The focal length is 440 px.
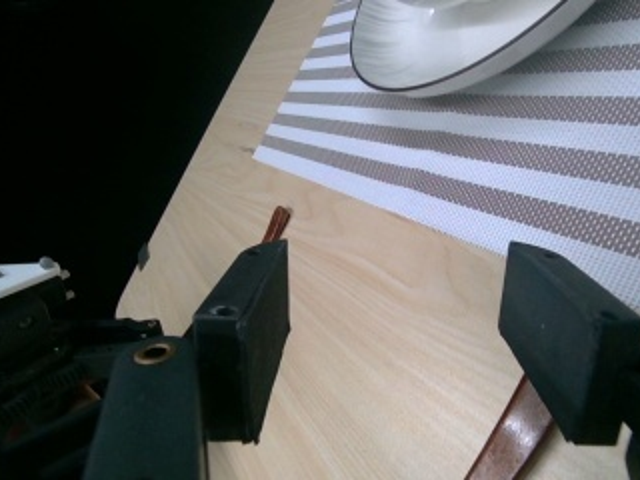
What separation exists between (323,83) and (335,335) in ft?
0.721

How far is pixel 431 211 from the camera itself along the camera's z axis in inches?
8.15

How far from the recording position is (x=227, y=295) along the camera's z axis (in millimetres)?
77

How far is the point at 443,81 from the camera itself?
184mm

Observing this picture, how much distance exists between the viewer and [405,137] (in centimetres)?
24.5

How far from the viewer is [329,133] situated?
12.48 inches

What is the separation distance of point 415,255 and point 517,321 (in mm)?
111

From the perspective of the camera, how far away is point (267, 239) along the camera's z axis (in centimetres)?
32.2

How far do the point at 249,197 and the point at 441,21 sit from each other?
214 mm

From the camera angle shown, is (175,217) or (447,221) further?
(175,217)

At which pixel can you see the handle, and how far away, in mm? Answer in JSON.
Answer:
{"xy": [507, 441], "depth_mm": 135}

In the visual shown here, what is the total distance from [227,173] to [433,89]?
29.9 centimetres

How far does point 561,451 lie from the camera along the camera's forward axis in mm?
126

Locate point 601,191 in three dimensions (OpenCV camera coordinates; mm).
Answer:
(99, -17, 145)

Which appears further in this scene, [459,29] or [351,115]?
[351,115]

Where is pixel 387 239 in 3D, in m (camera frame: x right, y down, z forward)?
(0.035, -0.001, 0.225)

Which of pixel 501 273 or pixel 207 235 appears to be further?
pixel 207 235

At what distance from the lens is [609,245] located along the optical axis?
13.7 centimetres
